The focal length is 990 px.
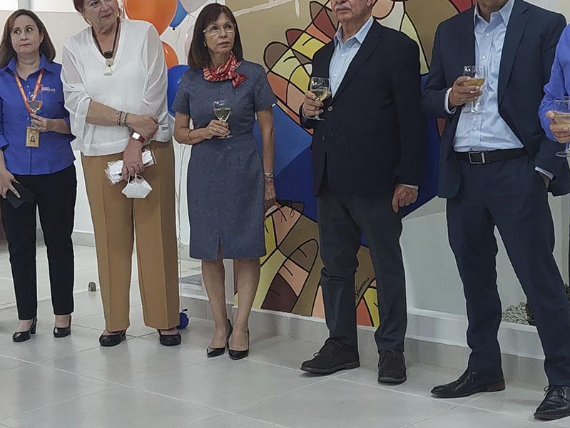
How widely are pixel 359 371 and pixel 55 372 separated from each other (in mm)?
1439

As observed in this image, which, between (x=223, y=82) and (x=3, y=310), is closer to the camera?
(x=223, y=82)

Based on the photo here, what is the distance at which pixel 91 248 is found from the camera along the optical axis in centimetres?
682

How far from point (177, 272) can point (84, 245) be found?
1926 mm

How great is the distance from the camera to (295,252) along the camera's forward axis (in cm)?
519

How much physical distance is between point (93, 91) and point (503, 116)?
83.4 inches

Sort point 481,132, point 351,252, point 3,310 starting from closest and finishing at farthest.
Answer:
point 481,132 < point 351,252 < point 3,310

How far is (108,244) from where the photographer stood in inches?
200

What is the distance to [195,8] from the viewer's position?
5488 millimetres

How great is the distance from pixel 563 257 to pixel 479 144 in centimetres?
97

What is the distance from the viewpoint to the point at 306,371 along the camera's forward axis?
4.53 metres

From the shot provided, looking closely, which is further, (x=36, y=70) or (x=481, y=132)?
(x=36, y=70)

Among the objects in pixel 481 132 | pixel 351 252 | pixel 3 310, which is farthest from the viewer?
pixel 3 310

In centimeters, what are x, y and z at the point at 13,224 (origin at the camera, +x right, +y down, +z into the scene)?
(-144, 5, 527)

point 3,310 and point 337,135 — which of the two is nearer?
point 337,135

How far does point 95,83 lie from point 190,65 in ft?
1.63

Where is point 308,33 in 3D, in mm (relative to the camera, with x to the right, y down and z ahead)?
(118, -907, 4948)

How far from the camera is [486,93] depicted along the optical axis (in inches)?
152

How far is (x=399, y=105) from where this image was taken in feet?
13.9

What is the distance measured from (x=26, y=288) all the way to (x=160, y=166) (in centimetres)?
106

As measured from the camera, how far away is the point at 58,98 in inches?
205

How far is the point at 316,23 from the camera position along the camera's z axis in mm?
4907

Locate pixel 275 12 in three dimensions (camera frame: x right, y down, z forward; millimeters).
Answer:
(-52, -1045, 5093)
